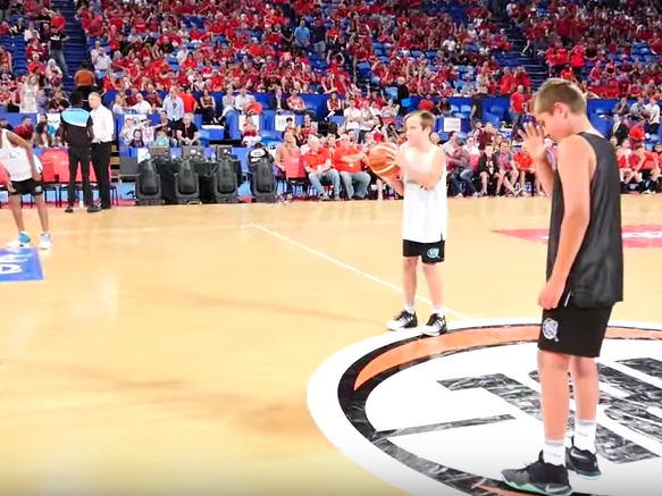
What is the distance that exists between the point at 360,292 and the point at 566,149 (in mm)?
4498

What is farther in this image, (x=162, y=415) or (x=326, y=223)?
(x=326, y=223)

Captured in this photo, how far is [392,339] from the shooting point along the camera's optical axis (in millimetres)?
5953

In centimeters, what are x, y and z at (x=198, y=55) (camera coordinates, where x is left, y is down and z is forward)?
(299, -434, 2052)

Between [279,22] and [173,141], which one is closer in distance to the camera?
[173,141]

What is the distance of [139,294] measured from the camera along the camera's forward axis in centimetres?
748

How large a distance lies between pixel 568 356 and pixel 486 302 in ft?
12.6

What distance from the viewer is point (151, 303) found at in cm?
713

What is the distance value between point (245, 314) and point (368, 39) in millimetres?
18354

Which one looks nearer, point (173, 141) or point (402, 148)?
point (402, 148)

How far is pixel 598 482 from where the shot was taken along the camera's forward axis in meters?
3.56

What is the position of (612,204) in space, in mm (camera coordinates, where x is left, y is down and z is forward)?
(-1009, -155, 3319)

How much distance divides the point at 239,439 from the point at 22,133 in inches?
496

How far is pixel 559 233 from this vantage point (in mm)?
3437

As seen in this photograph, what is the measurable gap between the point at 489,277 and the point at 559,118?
515 cm

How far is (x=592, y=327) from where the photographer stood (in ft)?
11.0

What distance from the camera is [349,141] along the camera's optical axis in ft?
54.2

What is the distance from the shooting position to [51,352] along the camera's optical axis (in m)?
5.62

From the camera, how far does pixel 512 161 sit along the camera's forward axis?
17052mm

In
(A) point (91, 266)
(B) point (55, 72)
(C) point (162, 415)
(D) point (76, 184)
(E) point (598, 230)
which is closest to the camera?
(E) point (598, 230)

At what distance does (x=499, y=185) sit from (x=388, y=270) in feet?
29.0

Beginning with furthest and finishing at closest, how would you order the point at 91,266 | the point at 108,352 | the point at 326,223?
the point at 326,223 → the point at 91,266 → the point at 108,352

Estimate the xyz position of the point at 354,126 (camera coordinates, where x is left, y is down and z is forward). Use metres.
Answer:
(-0.47, -2.41, 18.21)
